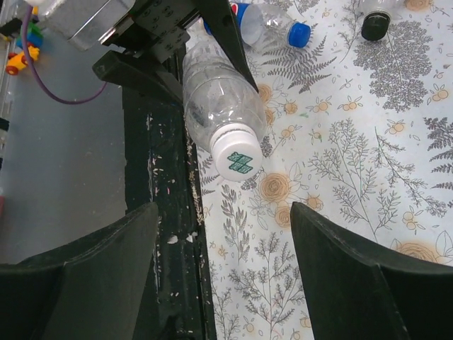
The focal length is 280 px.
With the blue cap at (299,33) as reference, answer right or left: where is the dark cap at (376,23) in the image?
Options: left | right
right
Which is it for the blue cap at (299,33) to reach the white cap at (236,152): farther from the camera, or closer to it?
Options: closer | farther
closer
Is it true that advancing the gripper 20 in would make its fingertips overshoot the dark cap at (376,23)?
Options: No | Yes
Yes
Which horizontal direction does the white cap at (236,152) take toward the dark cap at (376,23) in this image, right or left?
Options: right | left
right
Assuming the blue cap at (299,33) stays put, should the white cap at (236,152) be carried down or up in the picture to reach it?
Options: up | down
up
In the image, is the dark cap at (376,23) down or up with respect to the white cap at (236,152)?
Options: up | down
up
